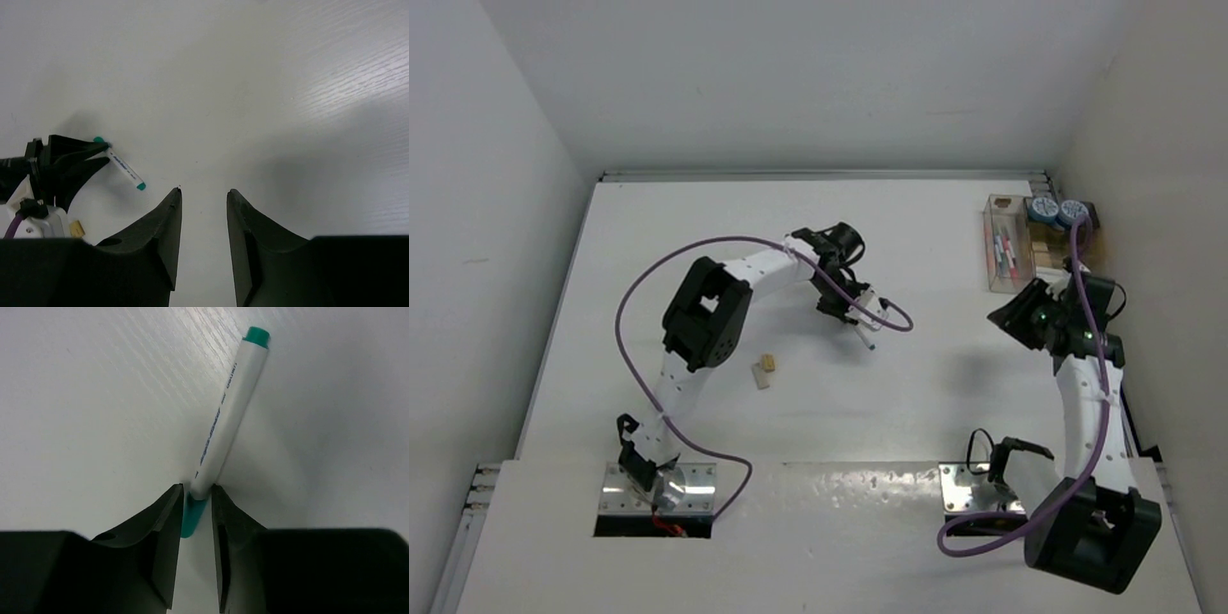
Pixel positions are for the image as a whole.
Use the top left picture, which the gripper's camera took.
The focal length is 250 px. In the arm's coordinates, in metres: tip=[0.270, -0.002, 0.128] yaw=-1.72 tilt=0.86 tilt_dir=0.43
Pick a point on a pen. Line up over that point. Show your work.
Pen: pixel (125, 169)
Going straight down, the gripper lands at: (277, 157)
Offset right in the picture ≈ -0.234 m
Offset up in the picture ≈ -0.038 m
Picture right, in the arm's axes = (cos(yaw), sin(yaw)) = (cos(-1.72), sin(-1.72)) = (-0.149, -0.989)
Picture up, in the arm's axes = (-sin(yaw), cos(yaw)) = (0.989, -0.149)
Move = offset right × picture right + offset up × picture up = -0.234 × (-0.149, -0.989) + (-0.038) × (0.989, -0.149) = (-0.003, 0.237) m
New position = tip + move = (0.270, -0.002) + (-0.003, 0.237) = (0.267, 0.235) m
Length of the move = √((-0.003)² + 0.237²) = 0.237 m
Already lined up (within 0.02 m)? 0.237 ≥ 0.02, so no
